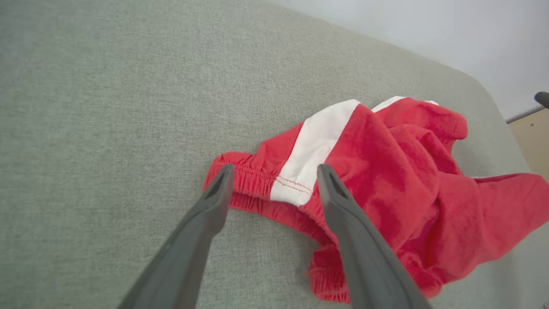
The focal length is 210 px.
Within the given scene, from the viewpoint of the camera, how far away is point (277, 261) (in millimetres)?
139

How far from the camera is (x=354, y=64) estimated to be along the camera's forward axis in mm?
264

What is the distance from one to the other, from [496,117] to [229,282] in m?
0.58

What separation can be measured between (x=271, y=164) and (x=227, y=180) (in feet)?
0.16

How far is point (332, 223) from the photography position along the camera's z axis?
8.1 centimetres

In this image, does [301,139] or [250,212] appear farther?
[301,139]

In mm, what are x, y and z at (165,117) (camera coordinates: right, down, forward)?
(-75, -21, 147)

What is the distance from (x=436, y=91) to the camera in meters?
0.33

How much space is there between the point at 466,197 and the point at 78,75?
0.29 metres

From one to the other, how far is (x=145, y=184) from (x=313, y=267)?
0.12m

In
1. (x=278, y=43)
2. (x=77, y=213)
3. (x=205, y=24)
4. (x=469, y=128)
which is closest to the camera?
(x=77, y=213)

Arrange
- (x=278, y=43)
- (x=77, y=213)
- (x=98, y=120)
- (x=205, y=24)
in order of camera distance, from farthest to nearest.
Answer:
(x=278, y=43)
(x=205, y=24)
(x=98, y=120)
(x=77, y=213)

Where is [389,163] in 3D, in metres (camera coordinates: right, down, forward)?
(0.080, 0.011, 0.141)

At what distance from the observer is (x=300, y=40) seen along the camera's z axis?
0.25m

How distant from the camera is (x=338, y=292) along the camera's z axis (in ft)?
0.42

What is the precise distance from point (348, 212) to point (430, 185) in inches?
4.03

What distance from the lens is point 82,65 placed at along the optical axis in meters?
0.14

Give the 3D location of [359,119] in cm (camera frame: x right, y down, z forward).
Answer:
(6.8, -2.3, 16.3)

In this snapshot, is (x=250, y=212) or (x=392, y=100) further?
(x=392, y=100)

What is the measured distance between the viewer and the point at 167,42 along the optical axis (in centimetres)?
17.5

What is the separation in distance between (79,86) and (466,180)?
0.943 ft

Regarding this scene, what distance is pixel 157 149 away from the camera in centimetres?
13.7
